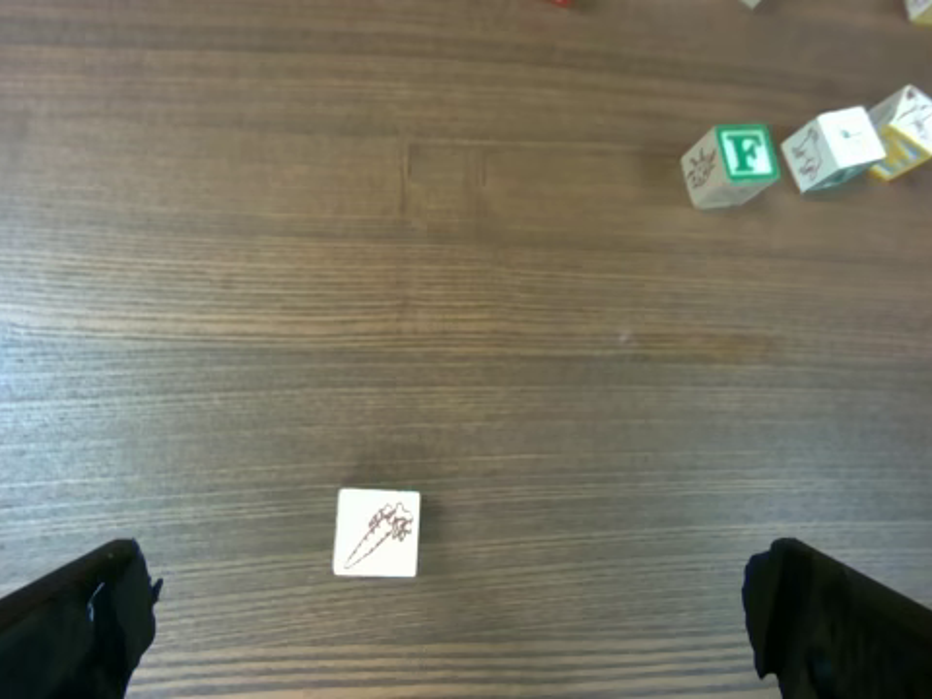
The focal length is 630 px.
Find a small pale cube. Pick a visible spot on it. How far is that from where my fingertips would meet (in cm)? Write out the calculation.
Where the fingertips would meet: at (452, 573), depth: about 9.5 cm
Small pale cube: at (909, 117), depth: about 32.2 cm
Forward = object depth - fingertip depth = 32.2 - 9.5 = 22.7 cm
Right of the fingertips: about 23.3 cm
Down from the fingertips: about -15.4 cm
Total distance = sqrt(forward^2 + right^2 + down^2) = sqrt(22.7^2 + 23.3^2 + (-15.4)^2) = 36.0 cm
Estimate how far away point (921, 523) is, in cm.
30.5
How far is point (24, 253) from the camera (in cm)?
25.1
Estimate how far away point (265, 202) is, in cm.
27.6
